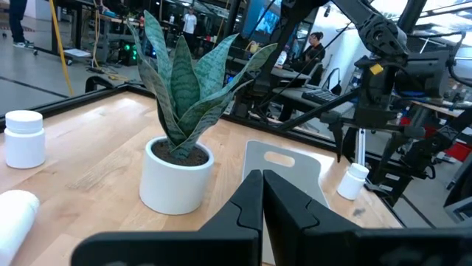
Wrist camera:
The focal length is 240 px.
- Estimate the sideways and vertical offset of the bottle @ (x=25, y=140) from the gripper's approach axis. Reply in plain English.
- Aligning the claw with the bottle @ (x=25, y=140) in the gripper frame takes 11.3 inches to the left and 2.2 inches down.
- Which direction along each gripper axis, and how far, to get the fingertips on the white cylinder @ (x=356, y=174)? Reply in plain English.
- Move the gripper 9.1 inches to the right, 7.2 inches down and 13.1 inches forward.
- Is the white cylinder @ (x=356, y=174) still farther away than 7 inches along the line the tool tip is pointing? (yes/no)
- Yes
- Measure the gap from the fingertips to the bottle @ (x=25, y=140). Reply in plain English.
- Around 13.7 inches, I'd say.
